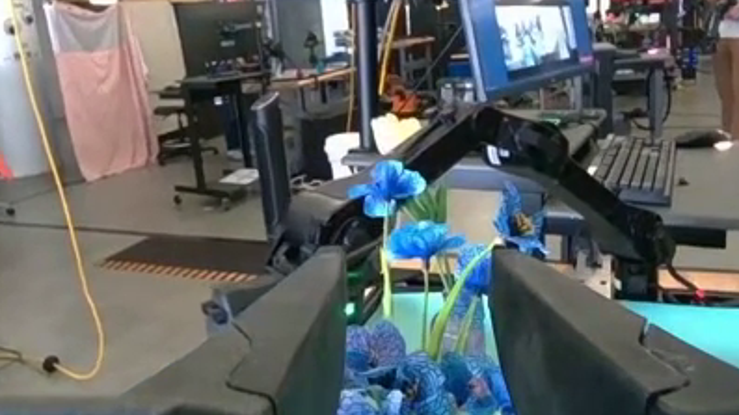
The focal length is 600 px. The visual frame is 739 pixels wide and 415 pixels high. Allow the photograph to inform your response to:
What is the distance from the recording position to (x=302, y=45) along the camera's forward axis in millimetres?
5756

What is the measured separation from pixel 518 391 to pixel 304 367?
3.9cm

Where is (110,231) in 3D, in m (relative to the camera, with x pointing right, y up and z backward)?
(-1.836, -0.168, -4.272)

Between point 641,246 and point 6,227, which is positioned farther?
point 6,227

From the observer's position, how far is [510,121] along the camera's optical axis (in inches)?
22.79

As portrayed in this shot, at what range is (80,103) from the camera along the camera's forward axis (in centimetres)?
563.1

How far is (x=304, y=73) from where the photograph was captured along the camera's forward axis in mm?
5407

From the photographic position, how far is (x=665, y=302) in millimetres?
819

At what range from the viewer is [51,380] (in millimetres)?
2507

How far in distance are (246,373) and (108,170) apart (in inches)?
250.99

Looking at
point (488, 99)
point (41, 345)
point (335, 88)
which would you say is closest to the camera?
point (488, 99)

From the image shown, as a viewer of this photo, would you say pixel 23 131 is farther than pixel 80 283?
Yes

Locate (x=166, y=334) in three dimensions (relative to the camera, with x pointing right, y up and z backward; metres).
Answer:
(-0.931, -0.577, -2.796)

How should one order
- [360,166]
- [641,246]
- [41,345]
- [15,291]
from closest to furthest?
[641,246]
[360,166]
[41,345]
[15,291]

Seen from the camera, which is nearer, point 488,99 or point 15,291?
point 488,99

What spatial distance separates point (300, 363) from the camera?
68 mm

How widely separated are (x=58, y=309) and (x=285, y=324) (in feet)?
11.465

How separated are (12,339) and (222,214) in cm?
174.3

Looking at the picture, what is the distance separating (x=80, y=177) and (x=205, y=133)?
1699 mm

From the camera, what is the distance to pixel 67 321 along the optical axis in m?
3.012

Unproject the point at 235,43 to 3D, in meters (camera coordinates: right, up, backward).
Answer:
(-0.994, 1.216, -4.390)

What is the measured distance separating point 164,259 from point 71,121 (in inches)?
107.43

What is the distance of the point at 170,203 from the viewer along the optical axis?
4.784 meters
